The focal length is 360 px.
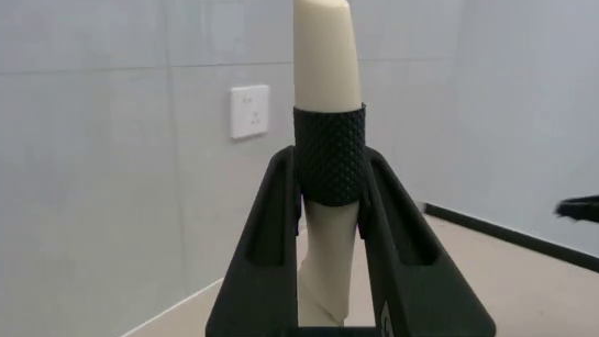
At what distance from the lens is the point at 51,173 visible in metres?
0.406

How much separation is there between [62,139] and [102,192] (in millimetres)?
84

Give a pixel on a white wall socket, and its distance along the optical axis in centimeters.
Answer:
(248, 110), 59.3 centimeters

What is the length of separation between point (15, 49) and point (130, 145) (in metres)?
0.157

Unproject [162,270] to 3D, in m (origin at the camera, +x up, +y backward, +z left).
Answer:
(-0.163, -0.560, 0.219)

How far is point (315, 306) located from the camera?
11.8 centimetres

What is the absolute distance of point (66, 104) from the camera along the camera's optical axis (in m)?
0.399

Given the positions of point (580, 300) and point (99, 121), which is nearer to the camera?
point (99, 121)

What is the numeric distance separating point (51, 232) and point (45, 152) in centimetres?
9.7

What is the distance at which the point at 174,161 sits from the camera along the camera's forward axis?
529 mm

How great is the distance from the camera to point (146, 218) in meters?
0.516

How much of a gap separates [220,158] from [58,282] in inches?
11.03

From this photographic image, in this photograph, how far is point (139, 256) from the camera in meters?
0.520

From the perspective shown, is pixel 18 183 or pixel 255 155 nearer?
pixel 18 183

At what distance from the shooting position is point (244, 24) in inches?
21.35

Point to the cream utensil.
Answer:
[325,55]

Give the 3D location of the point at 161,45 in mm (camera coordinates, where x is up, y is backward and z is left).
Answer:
(155, -456, 176)

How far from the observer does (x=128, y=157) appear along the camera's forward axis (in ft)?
1.553
